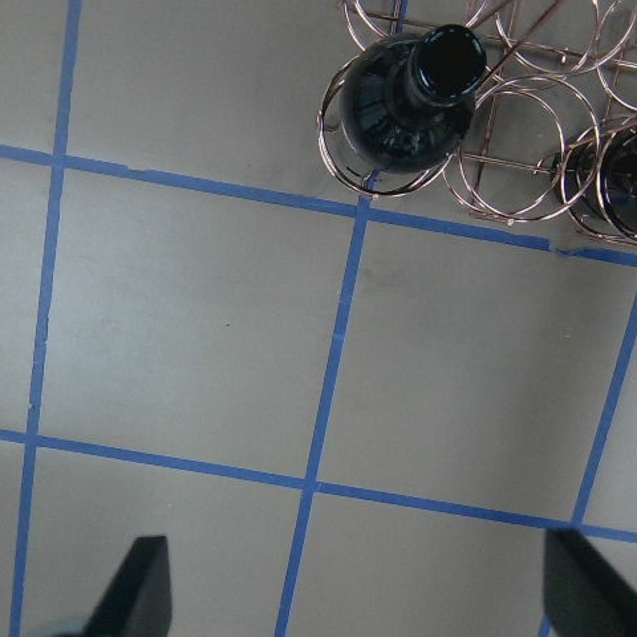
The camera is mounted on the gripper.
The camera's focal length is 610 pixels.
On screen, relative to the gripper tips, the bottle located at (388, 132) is higher.
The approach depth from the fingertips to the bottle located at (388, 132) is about 164 mm.
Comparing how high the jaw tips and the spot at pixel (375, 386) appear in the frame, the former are lower.
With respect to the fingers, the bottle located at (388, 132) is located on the right.
